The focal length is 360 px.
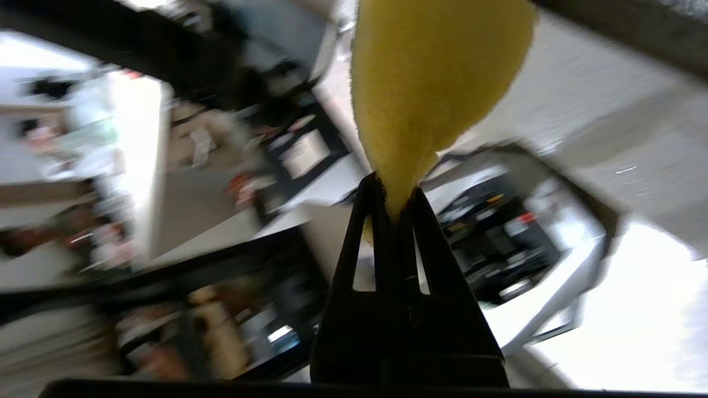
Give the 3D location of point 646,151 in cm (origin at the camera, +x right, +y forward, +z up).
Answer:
(23.5, 28.7, 4.2)

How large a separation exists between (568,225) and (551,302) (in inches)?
9.14

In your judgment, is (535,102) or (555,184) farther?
(555,184)

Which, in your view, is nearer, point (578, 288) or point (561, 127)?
point (561, 127)

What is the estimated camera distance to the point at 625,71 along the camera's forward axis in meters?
0.287

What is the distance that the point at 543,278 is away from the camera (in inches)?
39.45

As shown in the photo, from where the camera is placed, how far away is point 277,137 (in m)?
0.611

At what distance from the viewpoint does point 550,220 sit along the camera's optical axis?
0.963 m

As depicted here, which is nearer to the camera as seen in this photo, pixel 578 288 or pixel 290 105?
pixel 290 105

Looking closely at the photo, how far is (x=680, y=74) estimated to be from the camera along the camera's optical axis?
0.268 m

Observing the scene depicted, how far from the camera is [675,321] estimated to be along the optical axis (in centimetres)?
97.3

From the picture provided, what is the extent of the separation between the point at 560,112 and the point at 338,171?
311 millimetres

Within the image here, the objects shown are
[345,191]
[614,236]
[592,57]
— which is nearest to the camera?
[592,57]

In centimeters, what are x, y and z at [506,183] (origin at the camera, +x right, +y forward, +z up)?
(43.5, 103.4, 5.6)

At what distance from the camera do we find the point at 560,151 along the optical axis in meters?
0.330

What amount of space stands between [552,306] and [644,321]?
0.278 meters

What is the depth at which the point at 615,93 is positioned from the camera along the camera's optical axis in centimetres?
29.4

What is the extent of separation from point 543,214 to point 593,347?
494 millimetres

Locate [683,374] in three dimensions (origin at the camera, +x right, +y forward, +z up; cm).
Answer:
(90.2, 98.2, -47.2)

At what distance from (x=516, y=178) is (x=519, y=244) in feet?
0.625

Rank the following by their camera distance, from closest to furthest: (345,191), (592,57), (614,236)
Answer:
(592,57) → (345,191) → (614,236)

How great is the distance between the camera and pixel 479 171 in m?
1.064

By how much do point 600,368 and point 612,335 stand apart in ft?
0.411
